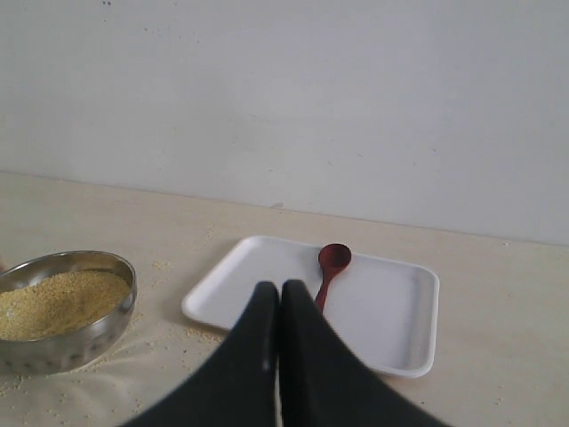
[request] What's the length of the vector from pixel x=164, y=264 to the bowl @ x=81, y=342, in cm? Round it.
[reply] Roughly 22 cm in a straight line.
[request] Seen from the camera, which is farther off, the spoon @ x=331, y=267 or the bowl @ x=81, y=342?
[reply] I think the spoon.
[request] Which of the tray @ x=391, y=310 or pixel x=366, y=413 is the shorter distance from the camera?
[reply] That would be pixel x=366, y=413.
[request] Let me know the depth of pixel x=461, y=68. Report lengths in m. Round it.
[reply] I'd say 0.57 m.
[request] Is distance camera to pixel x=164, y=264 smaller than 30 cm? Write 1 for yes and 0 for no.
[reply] 0
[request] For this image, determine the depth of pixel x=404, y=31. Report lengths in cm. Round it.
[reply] Its depth is about 57 cm.
